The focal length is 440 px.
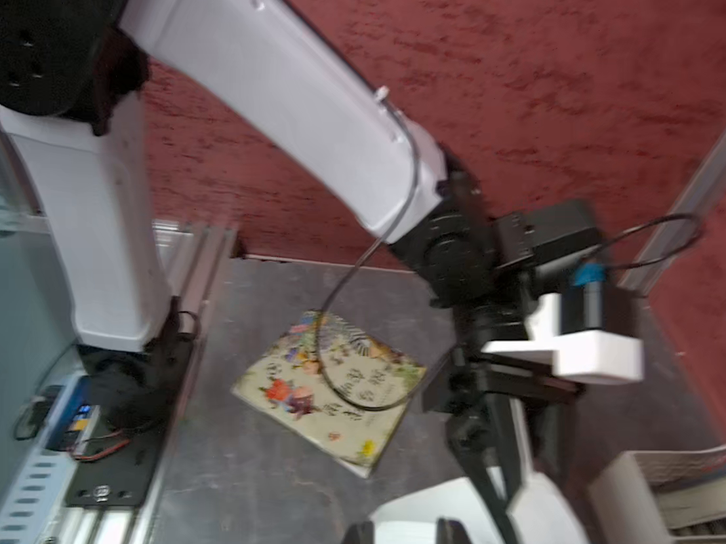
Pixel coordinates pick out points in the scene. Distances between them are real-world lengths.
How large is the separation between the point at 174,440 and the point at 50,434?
118 millimetres

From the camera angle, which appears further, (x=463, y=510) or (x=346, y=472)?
(x=346, y=472)

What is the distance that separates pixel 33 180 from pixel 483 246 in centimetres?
28.1

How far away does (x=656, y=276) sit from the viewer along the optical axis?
0.754m

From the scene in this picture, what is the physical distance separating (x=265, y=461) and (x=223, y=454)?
0.044 metres

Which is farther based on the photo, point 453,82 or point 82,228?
point 453,82

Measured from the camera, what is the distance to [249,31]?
0.745ft

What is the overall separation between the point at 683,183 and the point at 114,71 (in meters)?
0.764

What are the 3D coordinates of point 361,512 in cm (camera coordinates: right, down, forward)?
(-0.1, 23.5, 45.0)

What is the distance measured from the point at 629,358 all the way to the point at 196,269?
0.591 meters

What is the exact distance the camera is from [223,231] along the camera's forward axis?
729 mm

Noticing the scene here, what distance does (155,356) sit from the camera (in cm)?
40.0

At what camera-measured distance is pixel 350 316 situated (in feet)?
2.085

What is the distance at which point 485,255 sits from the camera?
28.5 cm

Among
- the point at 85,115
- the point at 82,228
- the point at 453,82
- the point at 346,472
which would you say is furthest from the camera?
the point at 453,82

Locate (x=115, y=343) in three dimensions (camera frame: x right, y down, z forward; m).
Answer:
(-0.199, 0.056, 0.374)

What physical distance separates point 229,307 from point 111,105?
38.2cm

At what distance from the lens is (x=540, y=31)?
0.538 metres

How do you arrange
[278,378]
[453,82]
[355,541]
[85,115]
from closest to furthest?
[355,541] → [85,115] → [278,378] → [453,82]

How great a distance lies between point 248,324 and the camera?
0.604 meters

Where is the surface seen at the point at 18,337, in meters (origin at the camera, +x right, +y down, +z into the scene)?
(-0.400, 0.075, 0.549)

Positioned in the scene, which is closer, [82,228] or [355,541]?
[355,541]

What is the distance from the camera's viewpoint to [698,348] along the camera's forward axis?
2.147 feet
